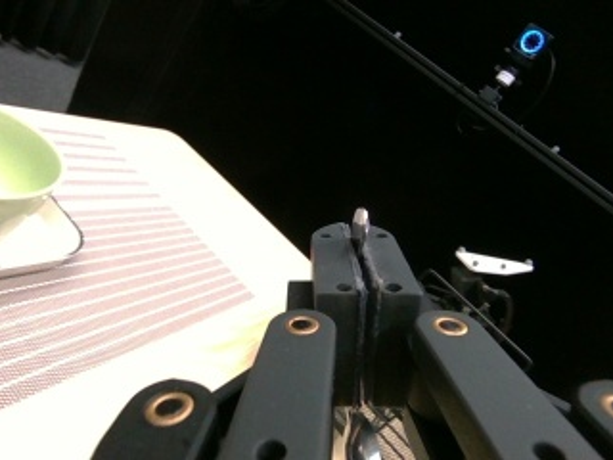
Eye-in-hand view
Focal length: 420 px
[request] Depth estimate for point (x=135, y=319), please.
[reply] roughly 0.324 meters
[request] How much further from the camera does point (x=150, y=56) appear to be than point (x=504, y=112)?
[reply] roughly 0.357 meters
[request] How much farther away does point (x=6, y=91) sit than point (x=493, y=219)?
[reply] roughly 0.576 meters
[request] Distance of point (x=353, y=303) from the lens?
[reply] roughly 0.082 meters
